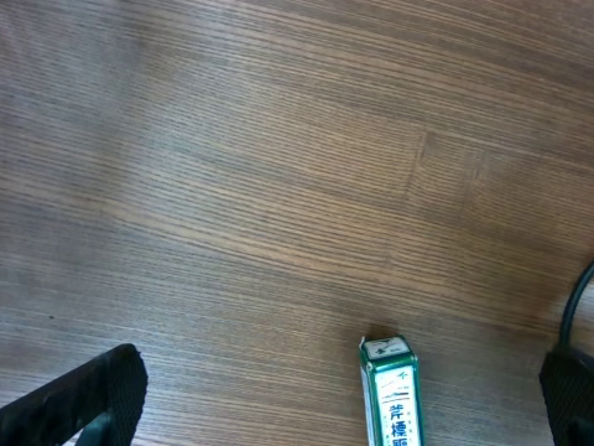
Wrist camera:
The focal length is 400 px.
Straight-line distance, gripper fingertips to the teal packet?
[a] 14 cm
[b] 6 cm
[c] 29 cm
[d] 3 cm

[a] 14 cm

